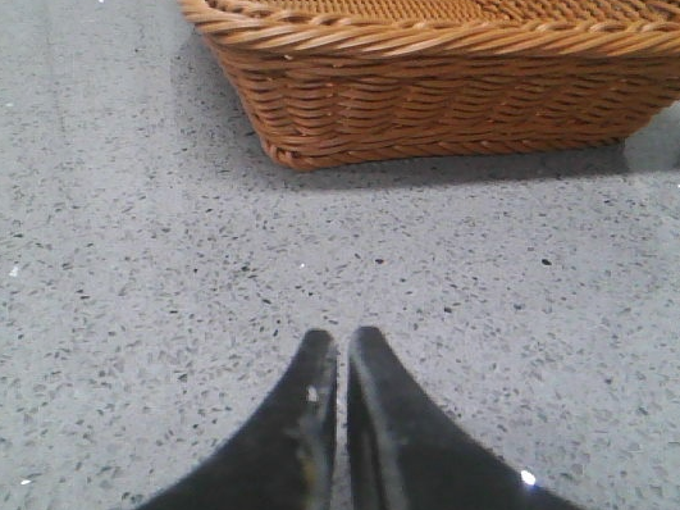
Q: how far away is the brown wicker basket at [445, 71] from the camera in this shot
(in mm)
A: 210 millimeters.
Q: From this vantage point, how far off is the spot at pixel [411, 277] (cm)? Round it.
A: 21 centimeters.
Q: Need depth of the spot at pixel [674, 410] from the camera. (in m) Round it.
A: 0.17 meters.
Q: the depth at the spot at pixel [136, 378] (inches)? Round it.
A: 7 inches.
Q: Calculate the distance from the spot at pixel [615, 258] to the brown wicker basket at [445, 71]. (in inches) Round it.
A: 4 inches.
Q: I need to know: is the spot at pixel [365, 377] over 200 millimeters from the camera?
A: Nope.
